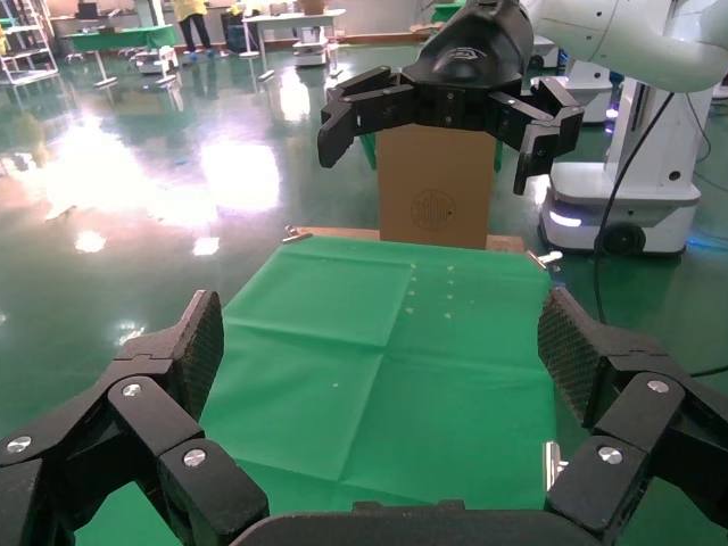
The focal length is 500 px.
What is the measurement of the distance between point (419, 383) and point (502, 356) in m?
0.160

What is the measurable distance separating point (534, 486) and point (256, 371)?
0.436 meters

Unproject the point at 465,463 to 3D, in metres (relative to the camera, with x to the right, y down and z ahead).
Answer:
(0.136, 0.256, 0.664)

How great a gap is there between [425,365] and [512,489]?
0.239 metres

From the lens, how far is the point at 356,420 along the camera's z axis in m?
0.717

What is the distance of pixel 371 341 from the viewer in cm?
86.4

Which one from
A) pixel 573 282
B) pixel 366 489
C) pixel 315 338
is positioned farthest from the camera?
pixel 573 282

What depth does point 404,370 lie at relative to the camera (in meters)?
0.807

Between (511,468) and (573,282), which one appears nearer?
(511,468)

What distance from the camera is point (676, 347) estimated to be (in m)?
1.746

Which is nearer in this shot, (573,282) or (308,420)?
(308,420)

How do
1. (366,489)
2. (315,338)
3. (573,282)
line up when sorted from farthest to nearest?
(573,282), (315,338), (366,489)

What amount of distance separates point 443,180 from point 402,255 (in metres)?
0.720

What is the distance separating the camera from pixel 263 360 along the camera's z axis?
81.4 cm

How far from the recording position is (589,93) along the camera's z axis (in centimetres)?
401.1

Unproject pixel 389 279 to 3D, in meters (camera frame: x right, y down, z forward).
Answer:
(0.052, 0.013, 1.024)

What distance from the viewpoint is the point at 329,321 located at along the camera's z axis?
0.904 metres

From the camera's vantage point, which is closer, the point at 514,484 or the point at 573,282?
the point at 514,484

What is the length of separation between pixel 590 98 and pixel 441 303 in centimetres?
378.9

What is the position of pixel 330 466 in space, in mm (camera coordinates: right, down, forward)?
(-45, 257, 649)

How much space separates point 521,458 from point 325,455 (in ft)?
0.870

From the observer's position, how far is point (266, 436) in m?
0.685

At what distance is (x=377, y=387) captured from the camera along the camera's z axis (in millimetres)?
773
